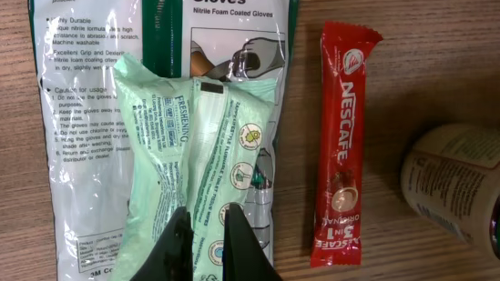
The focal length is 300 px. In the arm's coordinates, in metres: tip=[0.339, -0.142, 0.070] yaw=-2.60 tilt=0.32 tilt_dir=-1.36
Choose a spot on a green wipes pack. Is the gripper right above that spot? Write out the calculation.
Green wipes pack: pixel (189, 154)
Going straight down, the gripper lands at: (197, 178)
Gap right in the image ≈ -0.003 m
Gap up in the image ≈ 0.012 m
Image right, in the arm's axes = (cos(yaw), sin(yaw)) = (cos(-2.60), sin(-2.60)) = (-0.857, -0.516)
Image up, in the arm's axes = (-sin(yaw), cos(yaw)) = (0.516, -0.857)
Move = gap right × image right + gap up × image up = -0.003 × (-0.857, -0.516) + 0.012 × (0.516, -0.857) = (0.009, -0.009) m
New position = tip + move = (0.339, -0.142) + (0.009, -0.009) = (0.348, -0.151) m
Length of the move = √(0.009² + (-0.009)²) = 0.013 m
Lined up (within 0.02 m)? 0.013 < 0.02, so yes
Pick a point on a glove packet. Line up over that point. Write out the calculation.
Glove packet: pixel (90, 62)
Going straight down, the gripper lands at: (197, 178)
Gap right in the image ≈ -0.052 m
Gap up in the image ≈ 0.053 m
Image right, in the arm's axes = (cos(yaw), sin(yaw)) = (cos(-2.60), sin(-2.60)) = (-0.857, -0.516)
Image up, in the arm's axes = (-sin(yaw), cos(yaw)) = (0.516, -0.857)
Move = gap right × image right + gap up × image up = -0.052 × (-0.857, -0.516) + 0.053 × (0.516, -0.857) = (0.072, -0.019) m
New position = tip + move = (0.339, -0.142) + (0.072, -0.019) = (0.411, -0.161) m
Length of the move = √(0.072² + (-0.019)²) = 0.074 m
Lined up before moving (within 0.02 m)? 0.074 ≥ 0.02, so no
